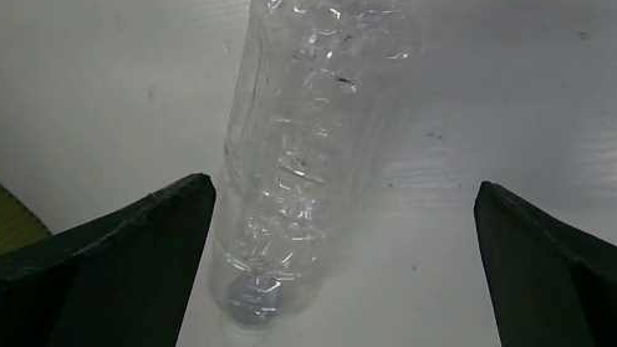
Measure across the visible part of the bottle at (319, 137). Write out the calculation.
True size: about 7.5 cm
Edge pixels: (230, 121), (383, 149)
Size in the image = sqrt((383 - 230)^2 + (149 - 121)^2) = 156 px
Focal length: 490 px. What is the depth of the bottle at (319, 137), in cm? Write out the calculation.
Distance from the camera = focal length * true size / size in the image = 490 * 7.5 / 156 = 23.6 cm
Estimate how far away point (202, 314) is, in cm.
28.6
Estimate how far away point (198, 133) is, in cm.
24.2
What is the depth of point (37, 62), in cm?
24.0
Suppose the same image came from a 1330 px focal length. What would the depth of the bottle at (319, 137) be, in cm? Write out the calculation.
Distance from the camera = focal length * true size / size in the image = 1330 * 7.5 / 156 = 63.9 cm
